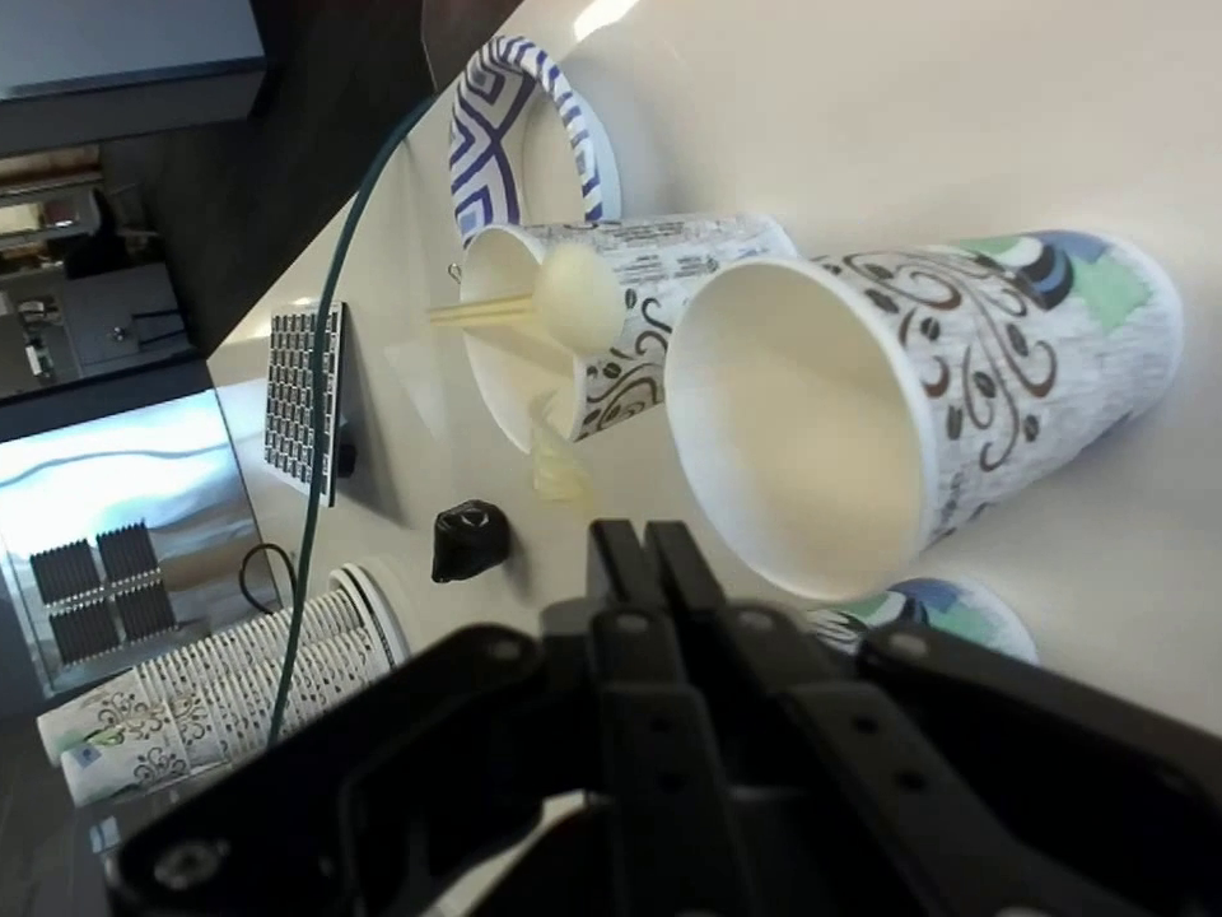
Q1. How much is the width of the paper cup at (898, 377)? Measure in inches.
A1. About 2.8 in, judging by the image.

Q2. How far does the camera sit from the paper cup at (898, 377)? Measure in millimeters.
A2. That's 193 mm.

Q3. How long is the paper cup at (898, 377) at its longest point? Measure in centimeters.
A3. Maybe 13.0 cm.

